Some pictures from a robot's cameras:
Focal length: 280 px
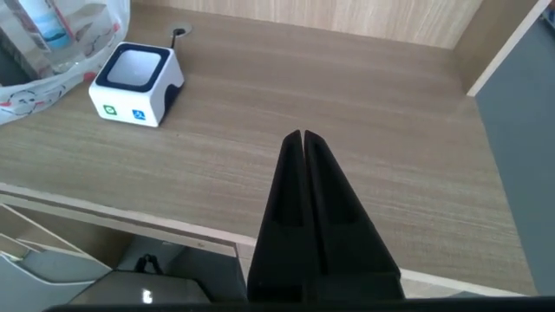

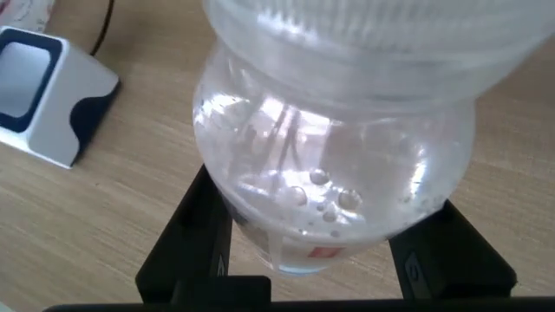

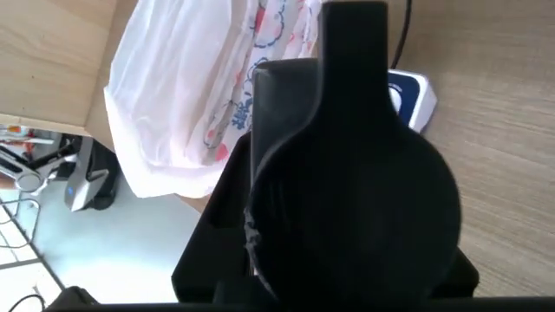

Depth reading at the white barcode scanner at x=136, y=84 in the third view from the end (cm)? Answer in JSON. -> {"estimate_cm": 40.8}
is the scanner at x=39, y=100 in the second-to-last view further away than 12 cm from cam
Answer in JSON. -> {"estimate": true}
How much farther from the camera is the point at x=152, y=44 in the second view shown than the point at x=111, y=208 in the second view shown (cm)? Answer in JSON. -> {"estimate_cm": 6.9}
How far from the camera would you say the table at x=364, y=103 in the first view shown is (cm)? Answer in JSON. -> {"estimate_cm": 50.5}
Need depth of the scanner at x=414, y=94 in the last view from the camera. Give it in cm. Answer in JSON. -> {"estimate_cm": 22.3}
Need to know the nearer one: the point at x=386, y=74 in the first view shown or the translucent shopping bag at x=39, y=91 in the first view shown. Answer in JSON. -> {"estimate": "translucent shopping bag at x=39, y=91 in the first view shown"}
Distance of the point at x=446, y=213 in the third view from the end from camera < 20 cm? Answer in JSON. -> {"estimate": false}
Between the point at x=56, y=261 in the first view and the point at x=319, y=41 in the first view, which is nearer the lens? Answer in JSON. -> {"estimate": "point at x=319, y=41 in the first view"}
